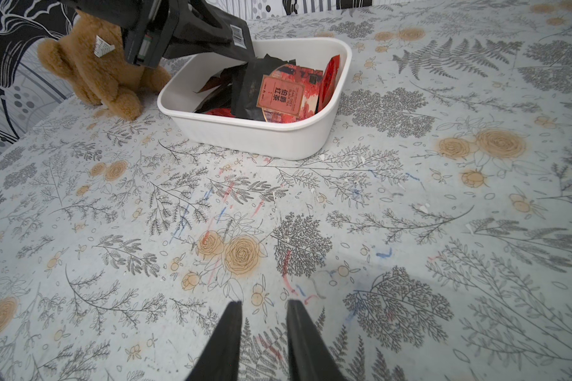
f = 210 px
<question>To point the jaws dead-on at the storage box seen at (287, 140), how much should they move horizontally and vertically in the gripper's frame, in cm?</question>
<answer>right 2.3 cm and up 2.9 cm</answer>
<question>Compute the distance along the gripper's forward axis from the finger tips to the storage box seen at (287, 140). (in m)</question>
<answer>0.168 m</answer>
